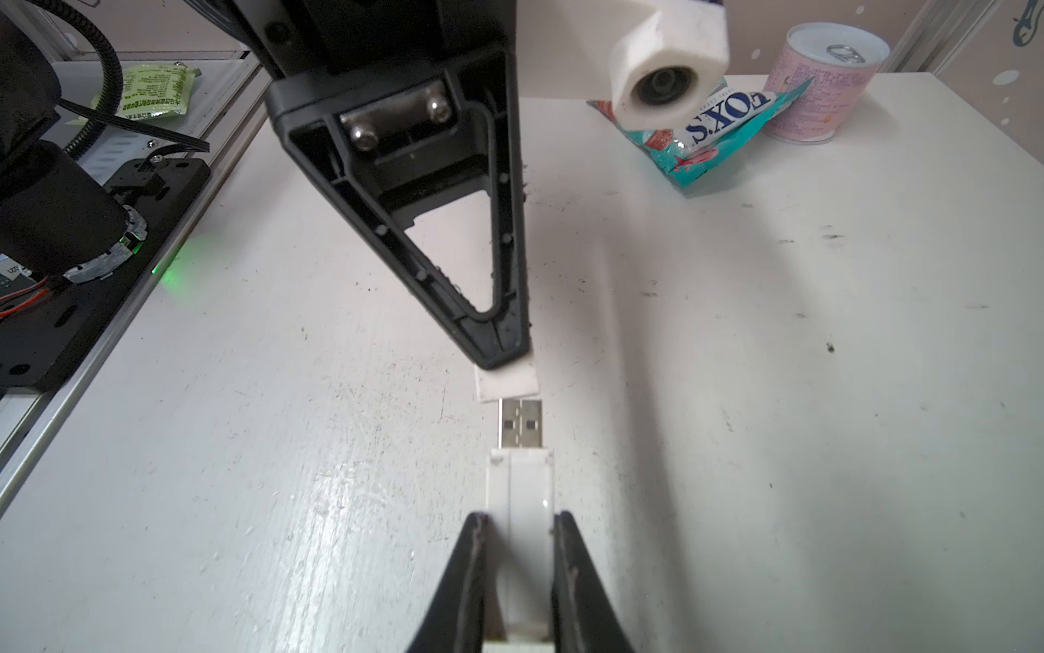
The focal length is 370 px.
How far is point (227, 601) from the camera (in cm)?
16.0
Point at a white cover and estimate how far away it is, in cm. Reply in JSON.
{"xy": [507, 384], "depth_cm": 10.3}
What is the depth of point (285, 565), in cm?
16.7
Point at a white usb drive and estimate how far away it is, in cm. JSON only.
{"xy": [519, 481], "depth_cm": 9.5}
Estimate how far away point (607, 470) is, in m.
0.187
